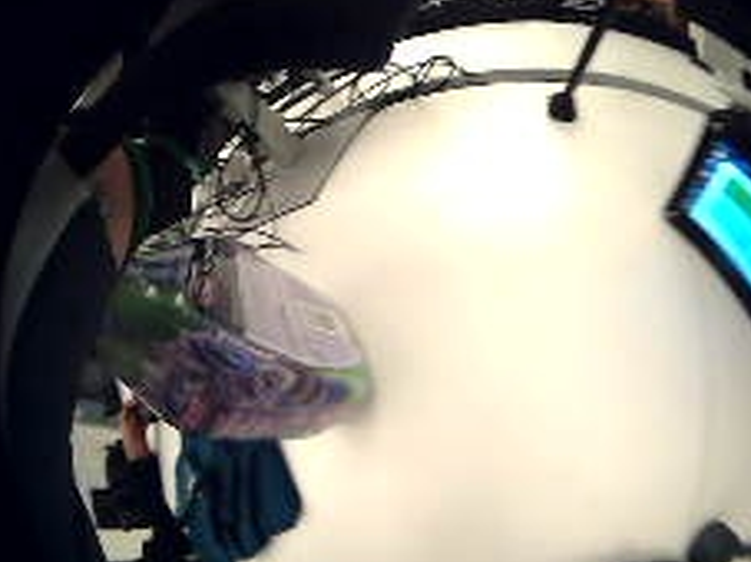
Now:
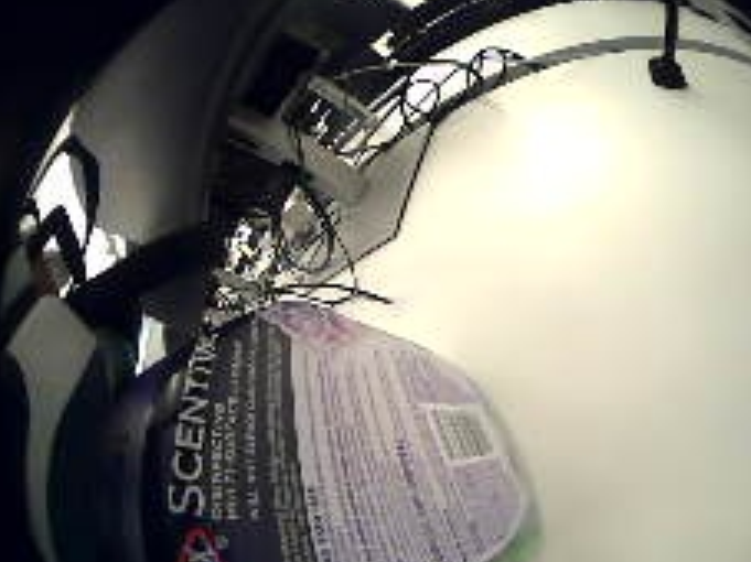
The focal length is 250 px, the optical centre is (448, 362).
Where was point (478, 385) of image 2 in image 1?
[343, 310]
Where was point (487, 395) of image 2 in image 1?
[352, 314]
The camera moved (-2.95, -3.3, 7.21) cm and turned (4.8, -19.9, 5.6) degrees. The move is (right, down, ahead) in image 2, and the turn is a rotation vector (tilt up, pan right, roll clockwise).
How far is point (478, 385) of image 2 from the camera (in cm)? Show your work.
Same point in image 1: (343, 310)
Lens distortion: small
Corrected for the turn = (343, 310) rotated by (-4.8, 19.9, -5.6) degrees = (433, 340)
Parallax in x = 433 - 478 = -45 px
Pixels from centre = 433 - 448 = -15 px
Depth = (focal length * move right - pixels from centre * move ahead) / parallax = (250 * (-2.95) - (-15) * 7.21) / (-45) = (-737.5 - (-108.15)) / (-45) = -629.35 / (-45) = 14.0 cm
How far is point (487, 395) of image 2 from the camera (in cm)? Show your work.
Same point in image 1: (352, 314)
Lens distortion: small
Corrected for the turn = (352, 314) rotated by (-4.8, 19.9, -5.6) degrees = (441, 343)
Parallax in y = 343 - 395 = -52 px
Pixels from centre = 343 - 362 = -19 px
Depth = (focal length * move down - pixels from centre * move ahead) / parallax = (250 * (-3.3) - (-19) * 7.21) / (-52) = (-825 - (-136.99)) / (-52) = -688.01 / (-52) = 13.2 cm
